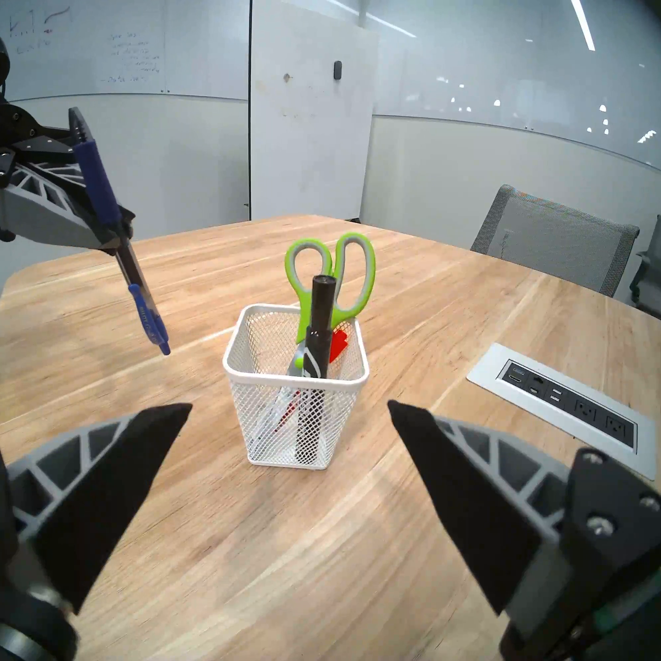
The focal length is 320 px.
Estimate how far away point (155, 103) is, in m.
1.68
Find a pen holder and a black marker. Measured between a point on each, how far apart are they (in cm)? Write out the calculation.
Pen holder: at (291, 421), depth ≈ 22.6 cm
Black marker: at (317, 340), depth ≈ 21.2 cm
Gap in the image plane ≈ 6.0 cm
Depth gap = 22.6 − 21.2 = 1.4 cm
Distance = √(gap in the image plane² + depth gap²) = √(6.0² + 1.4²) = 6.2 cm
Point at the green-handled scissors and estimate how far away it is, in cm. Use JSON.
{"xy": [367, 288], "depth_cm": 26.3}
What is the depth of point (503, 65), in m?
1.78
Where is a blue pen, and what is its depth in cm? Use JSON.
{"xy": [98, 187], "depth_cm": 14.0}
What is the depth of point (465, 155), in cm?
222.1
